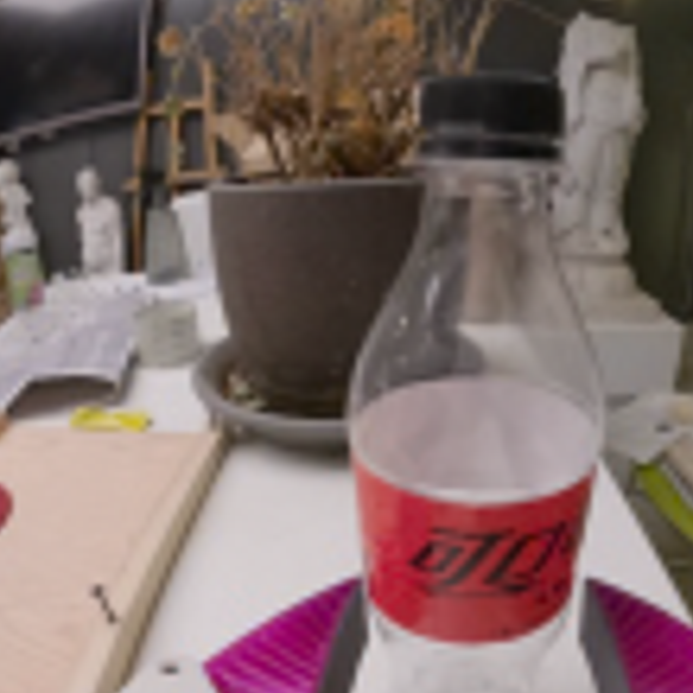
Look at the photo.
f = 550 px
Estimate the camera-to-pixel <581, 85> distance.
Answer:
180.0 cm
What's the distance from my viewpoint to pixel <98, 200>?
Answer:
223.2 cm
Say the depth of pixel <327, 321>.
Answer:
39.8 cm
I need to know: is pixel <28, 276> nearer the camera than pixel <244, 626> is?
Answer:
No
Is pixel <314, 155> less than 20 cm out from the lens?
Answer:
No
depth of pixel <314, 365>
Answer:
41.5 cm
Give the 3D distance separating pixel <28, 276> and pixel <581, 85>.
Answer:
191.0 cm
